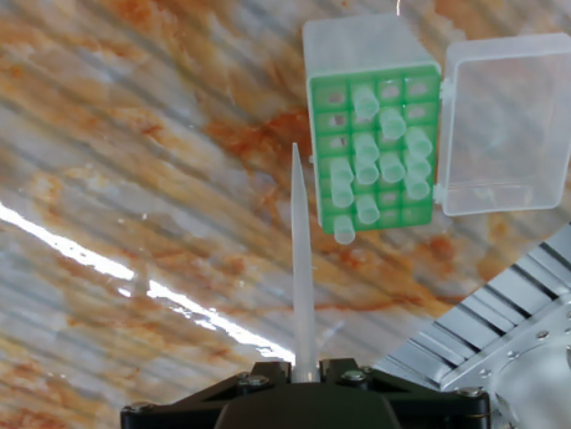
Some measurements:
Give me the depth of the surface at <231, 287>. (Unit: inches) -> 25.4 inches
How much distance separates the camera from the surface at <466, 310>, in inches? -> 27.0 inches
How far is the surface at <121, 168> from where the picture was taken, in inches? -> 21.6 inches
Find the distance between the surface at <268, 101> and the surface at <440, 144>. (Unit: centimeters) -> 17.3 centimeters
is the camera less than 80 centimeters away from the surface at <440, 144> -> Yes
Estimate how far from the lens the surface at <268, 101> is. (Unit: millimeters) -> 512 millimeters
